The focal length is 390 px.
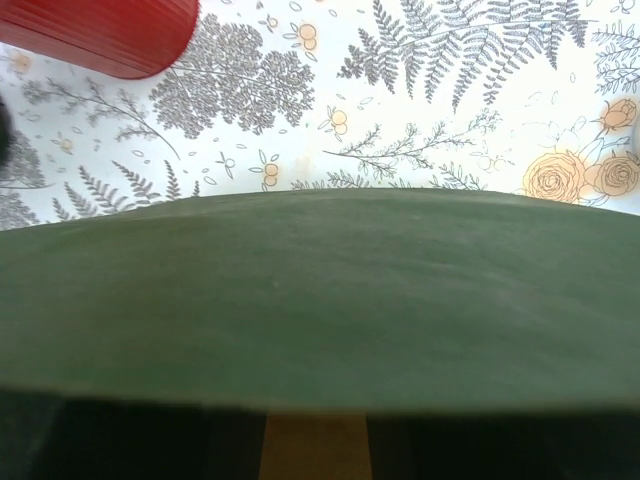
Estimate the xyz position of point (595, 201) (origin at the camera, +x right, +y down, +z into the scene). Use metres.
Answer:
(0.189, -0.030, 0.268)

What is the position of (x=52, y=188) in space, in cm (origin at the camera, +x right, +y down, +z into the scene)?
(-21.6, -4.5, 31.4)

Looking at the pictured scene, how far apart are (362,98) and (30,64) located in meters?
0.250

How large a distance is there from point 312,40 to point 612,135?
0.209 metres

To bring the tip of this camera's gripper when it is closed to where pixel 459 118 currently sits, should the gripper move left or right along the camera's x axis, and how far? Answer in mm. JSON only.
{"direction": "right", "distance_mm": 96}

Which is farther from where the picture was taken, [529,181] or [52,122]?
[52,122]

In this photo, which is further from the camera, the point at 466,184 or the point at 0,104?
the point at 0,104

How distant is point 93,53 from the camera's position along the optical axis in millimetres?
220

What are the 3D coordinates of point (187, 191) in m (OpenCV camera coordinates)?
(-0.102, -0.041, 0.301)

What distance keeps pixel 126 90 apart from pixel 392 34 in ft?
0.641

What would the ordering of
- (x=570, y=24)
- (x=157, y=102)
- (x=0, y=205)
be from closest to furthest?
(x=570, y=24) → (x=157, y=102) → (x=0, y=205)

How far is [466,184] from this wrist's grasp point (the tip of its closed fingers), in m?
0.175

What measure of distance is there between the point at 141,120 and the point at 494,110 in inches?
9.95

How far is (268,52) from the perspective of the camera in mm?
271

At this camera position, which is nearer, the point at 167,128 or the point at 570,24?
the point at 570,24

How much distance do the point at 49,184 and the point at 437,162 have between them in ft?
0.993

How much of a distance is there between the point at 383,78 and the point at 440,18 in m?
0.051

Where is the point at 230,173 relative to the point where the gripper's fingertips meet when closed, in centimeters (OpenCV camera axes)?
(-6.6, -7.2, 14.4)

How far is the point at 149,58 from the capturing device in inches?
10.14

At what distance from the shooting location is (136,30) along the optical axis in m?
0.227

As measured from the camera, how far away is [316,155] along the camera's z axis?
28.3cm

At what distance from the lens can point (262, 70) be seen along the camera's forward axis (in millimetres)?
274

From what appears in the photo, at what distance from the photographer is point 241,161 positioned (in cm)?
29.0

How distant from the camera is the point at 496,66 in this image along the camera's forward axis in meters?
0.256

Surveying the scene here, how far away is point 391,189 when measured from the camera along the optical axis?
0.274 meters

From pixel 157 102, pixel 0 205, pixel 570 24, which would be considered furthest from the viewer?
pixel 0 205
